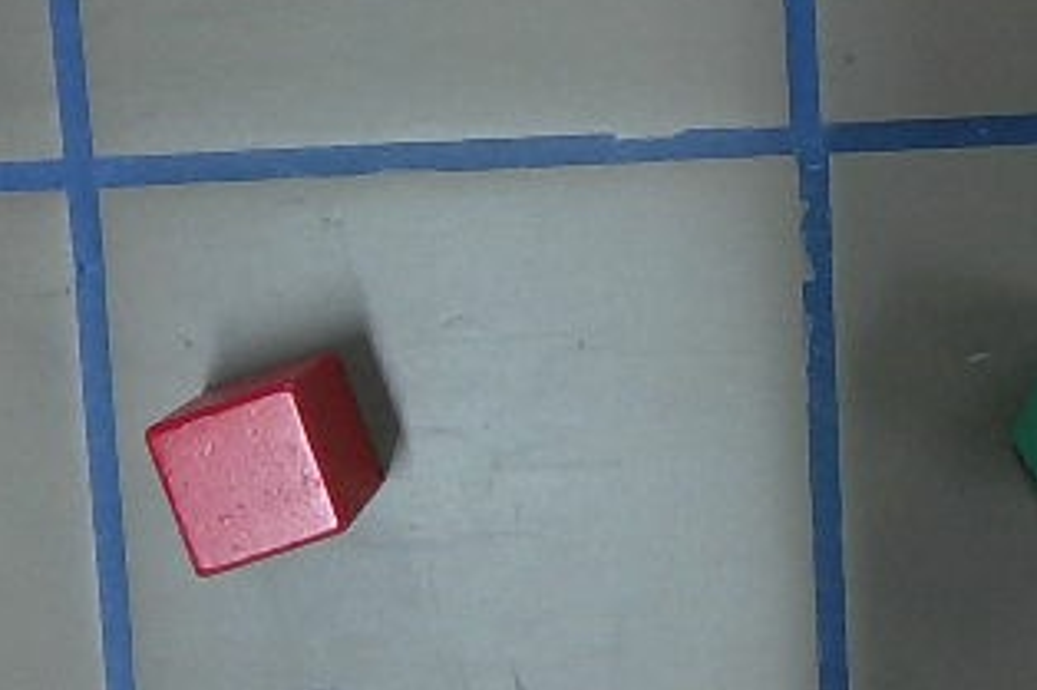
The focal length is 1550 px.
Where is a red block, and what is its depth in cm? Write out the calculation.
Pixel: (265, 463)
Endpoints: (171, 496), (368, 431)
Size in pixels = sqrt((368 - 171)^2 + (496 - 431)^2) = 207 px
Actual size: about 6.5 cm
Depth = focal length * actual size / size in pixels = 1550 * 6.5 / 207 = 48.7 cm
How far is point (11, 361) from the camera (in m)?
0.504
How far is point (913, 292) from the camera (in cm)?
49.2
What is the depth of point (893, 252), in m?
0.490
